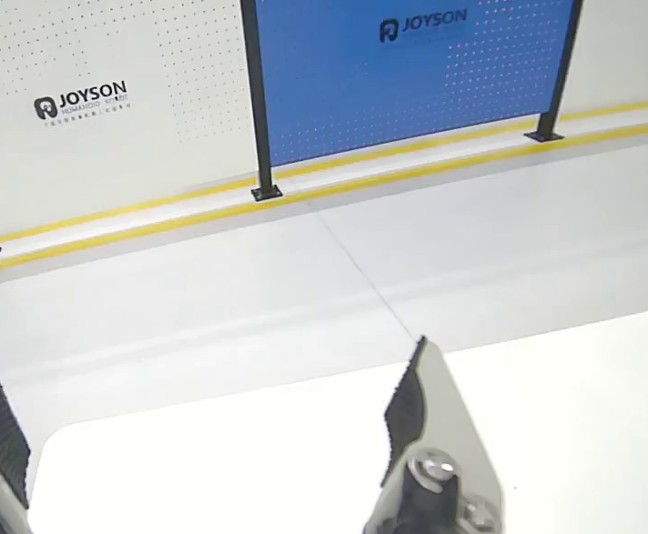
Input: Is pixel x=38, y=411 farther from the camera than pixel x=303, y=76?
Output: No.
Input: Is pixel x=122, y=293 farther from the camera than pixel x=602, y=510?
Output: Yes.
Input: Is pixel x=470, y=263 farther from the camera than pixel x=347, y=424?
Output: Yes.
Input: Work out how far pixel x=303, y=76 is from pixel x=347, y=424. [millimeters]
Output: 1881 millimetres.
